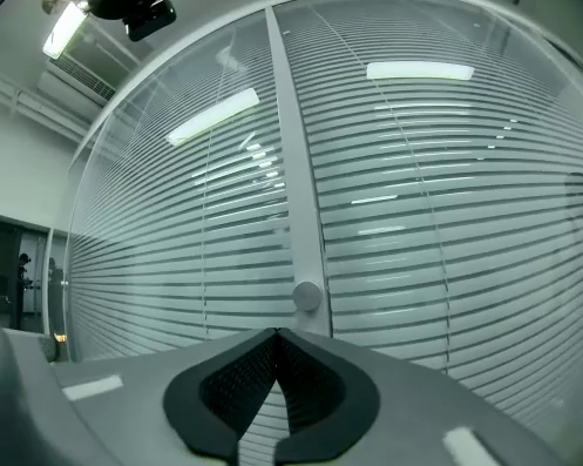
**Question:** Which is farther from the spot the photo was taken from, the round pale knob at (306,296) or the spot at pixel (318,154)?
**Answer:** the spot at pixel (318,154)

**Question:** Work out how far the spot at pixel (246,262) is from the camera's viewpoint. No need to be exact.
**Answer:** 0.25 m

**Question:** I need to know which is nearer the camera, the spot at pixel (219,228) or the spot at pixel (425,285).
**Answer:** the spot at pixel (425,285)

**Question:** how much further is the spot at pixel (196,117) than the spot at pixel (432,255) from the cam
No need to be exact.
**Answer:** 0.19 m

